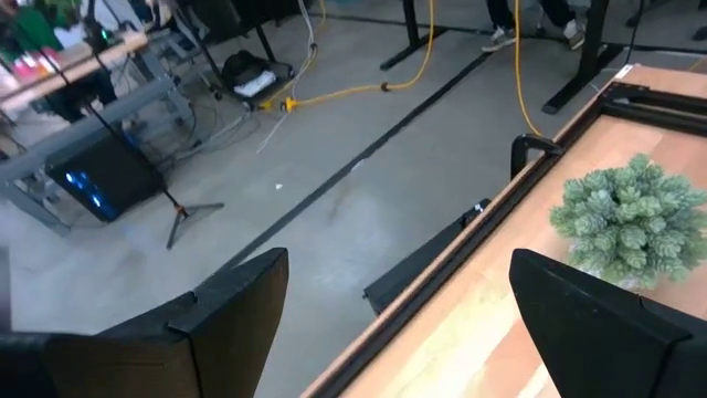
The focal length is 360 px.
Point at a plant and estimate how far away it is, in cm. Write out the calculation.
Position in the image: (630, 217)
Edge pixels: (614, 168), (656, 282)
Span in the image = sqrt((656 - 614)^2 + (282 - 168)^2) = 121 px
Real span: about 12.8 cm
Distance = focal length * real span / span in the image = 360 * 12.8 / 121 = 38.1 cm
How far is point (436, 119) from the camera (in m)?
2.233
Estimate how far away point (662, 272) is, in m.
0.358
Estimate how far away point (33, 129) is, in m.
2.267
